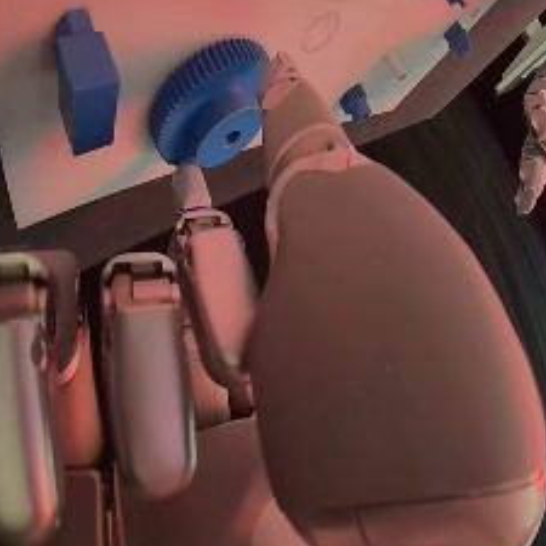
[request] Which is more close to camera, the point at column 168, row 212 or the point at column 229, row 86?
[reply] the point at column 229, row 86
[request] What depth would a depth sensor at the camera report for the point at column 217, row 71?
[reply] about 109 mm
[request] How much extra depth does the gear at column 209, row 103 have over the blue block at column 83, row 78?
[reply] about 57 mm
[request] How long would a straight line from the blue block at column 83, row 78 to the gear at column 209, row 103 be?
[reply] about 63 mm
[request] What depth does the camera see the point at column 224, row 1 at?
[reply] about 92 mm
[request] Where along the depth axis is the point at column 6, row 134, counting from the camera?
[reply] about 81 mm
